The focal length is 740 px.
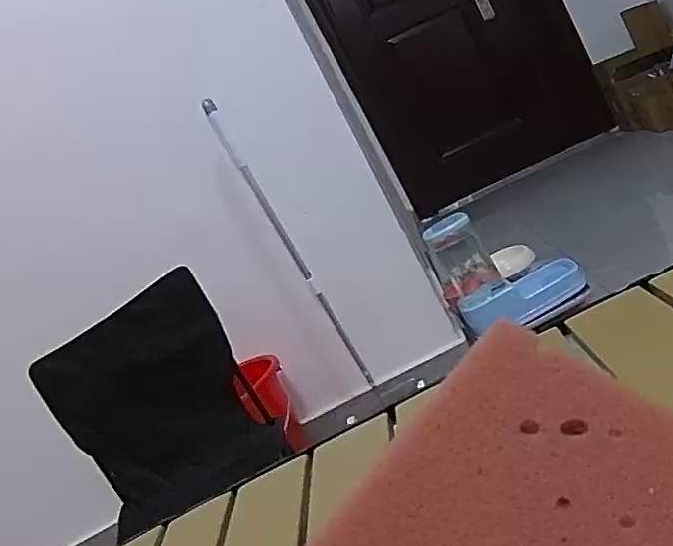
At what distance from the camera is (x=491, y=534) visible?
0.389 feet

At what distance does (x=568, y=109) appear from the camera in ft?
12.439

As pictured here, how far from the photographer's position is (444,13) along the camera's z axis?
3740mm

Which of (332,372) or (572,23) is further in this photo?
(572,23)

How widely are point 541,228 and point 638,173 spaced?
1.658ft

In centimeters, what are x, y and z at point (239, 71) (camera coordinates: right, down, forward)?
(-22.4, -44.8, 158.9)

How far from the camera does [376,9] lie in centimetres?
376.2

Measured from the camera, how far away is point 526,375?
0.467 feet

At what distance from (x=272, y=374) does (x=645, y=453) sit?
4.804 feet

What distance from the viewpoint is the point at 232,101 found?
160.1cm

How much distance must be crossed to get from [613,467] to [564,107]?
3960 millimetres

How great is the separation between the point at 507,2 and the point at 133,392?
3.211 m

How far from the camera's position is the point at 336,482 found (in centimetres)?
40.2

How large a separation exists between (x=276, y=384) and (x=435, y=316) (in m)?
0.399

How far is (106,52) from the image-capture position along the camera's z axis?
1.586 meters

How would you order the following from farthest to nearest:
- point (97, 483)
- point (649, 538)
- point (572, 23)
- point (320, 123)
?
point (572, 23) → point (97, 483) → point (320, 123) → point (649, 538)

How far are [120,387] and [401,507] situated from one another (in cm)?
117.4

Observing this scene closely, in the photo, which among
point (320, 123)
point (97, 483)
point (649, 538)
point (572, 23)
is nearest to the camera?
point (649, 538)

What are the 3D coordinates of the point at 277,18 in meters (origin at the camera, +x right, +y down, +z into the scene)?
(-0.146, -0.561, 1.562)

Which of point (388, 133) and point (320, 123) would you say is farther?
point (388, 133)

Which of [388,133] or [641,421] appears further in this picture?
[388,133]

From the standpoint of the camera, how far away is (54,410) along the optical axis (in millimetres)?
1237

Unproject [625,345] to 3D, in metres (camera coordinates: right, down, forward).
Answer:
(0.153, 0.036, 0.372)
